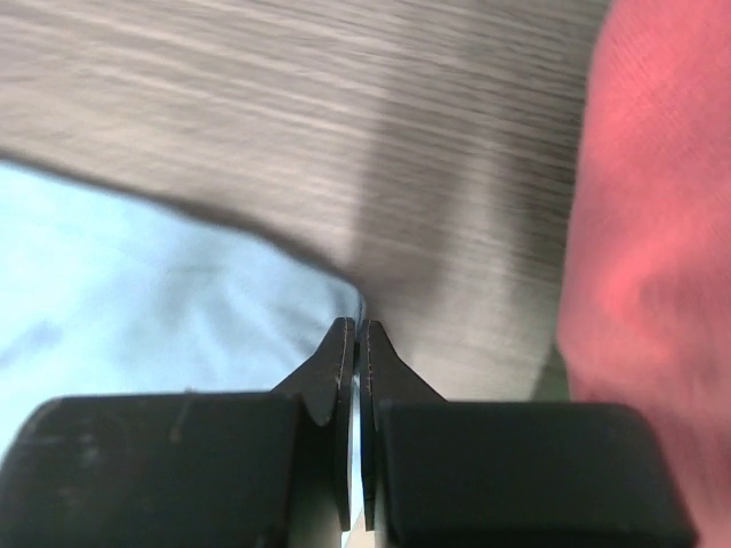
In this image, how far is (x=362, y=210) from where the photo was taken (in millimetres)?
150

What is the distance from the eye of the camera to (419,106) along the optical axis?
5.40 inches

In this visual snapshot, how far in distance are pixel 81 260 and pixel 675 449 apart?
18.8 centimetres

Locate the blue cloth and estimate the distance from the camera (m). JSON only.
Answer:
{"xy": [137, 298], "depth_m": 0.170}

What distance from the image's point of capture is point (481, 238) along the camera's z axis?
0.493 ft

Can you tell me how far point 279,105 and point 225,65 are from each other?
20mm

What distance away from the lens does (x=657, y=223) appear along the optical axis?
69 mm

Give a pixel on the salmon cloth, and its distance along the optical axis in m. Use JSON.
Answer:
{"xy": [651, 207], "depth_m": 0.069}

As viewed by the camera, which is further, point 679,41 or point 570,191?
point 570,191

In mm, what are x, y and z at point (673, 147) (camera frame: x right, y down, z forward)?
(44, -18, 64)

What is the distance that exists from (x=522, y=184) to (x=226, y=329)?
4.65 inches

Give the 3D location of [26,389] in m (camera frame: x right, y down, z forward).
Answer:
(-0.142, 0.048, 0.184)

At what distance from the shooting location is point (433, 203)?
0.484ft

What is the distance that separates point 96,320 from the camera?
0.17 metres

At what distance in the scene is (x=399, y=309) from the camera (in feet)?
0.53

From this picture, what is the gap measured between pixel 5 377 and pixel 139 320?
0.221 feet

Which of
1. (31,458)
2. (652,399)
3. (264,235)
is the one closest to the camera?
(31,458)

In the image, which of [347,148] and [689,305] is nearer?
[689,305]

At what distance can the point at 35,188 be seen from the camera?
0.16 m
